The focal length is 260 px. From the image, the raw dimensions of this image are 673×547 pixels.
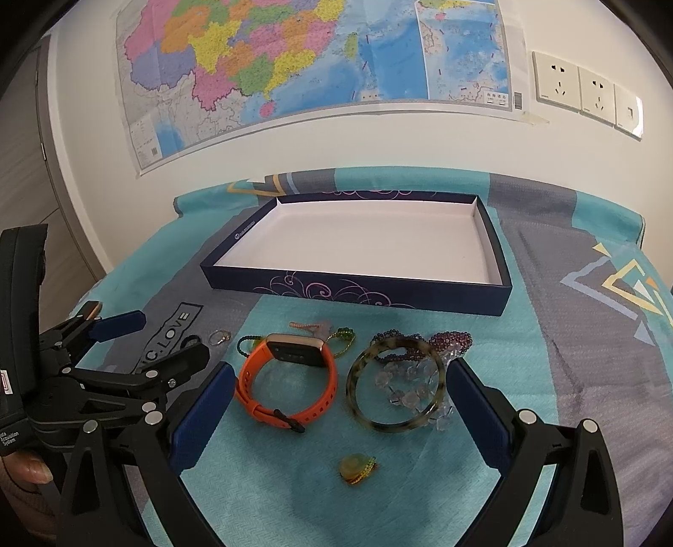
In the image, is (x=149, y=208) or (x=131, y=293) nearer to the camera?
(x=131, y=293)

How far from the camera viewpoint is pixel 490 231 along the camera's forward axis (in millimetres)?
234

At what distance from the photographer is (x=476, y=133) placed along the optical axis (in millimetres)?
318

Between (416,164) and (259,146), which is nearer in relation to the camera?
(416,164)

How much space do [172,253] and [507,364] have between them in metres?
0.468

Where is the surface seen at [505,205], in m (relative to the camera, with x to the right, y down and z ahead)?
(0.268, -0.114, 0.342)

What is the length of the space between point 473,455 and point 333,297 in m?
0.163

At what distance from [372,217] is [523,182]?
0.856 ft

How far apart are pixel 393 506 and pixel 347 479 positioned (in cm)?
3.0

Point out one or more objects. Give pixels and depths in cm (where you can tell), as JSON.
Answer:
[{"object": "orange watch band", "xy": [291, 388]}, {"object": "tortoiseshell bangle", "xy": [396, 384]}, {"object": "small amber pendant", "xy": [357, 469], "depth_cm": 10.4}]

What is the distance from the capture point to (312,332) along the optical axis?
0.654ft

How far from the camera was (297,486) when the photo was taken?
0.349 ft

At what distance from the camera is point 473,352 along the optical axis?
0.521 ft

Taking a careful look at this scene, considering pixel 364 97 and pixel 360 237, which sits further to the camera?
pixel 364 97

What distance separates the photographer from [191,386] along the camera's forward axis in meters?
0.170

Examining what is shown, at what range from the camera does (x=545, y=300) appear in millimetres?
178

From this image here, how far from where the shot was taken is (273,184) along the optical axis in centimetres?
46.2

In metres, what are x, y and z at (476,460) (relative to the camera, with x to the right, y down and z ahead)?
(0.078, 0.101, 0.100)
